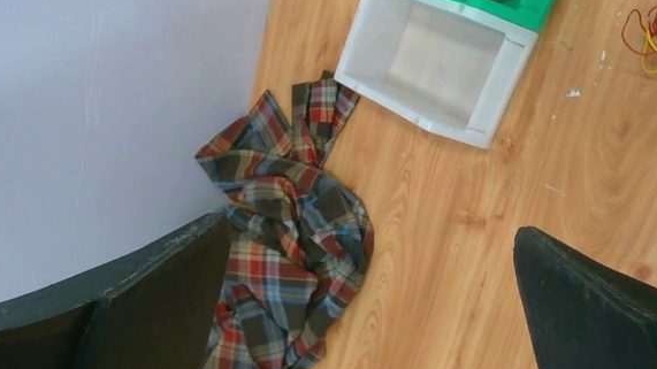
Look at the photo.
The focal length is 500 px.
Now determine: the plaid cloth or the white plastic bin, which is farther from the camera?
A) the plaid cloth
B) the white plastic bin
A) the plaid cloth
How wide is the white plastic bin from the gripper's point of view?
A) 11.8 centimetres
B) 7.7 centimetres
A) 11.8 centimetres
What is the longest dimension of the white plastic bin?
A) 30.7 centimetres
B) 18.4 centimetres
B) 18.4 centimetres
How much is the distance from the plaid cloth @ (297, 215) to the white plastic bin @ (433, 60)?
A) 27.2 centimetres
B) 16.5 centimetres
A) 27.2 centimetres
